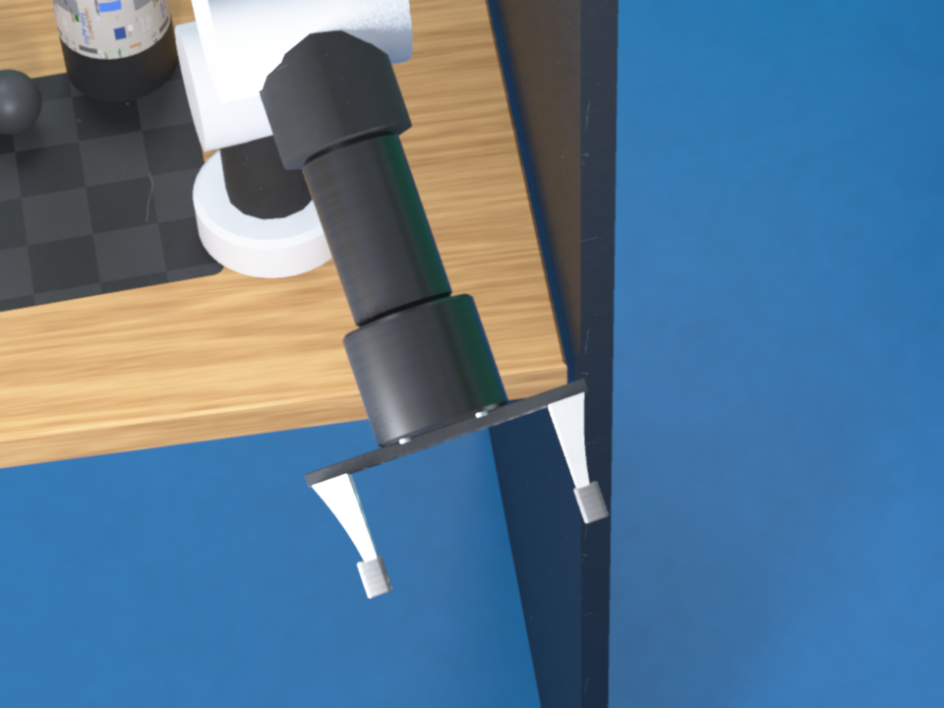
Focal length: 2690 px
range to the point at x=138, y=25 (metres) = 1.75
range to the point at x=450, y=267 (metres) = 1.70
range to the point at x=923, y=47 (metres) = 2.81
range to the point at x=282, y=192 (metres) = 1.66
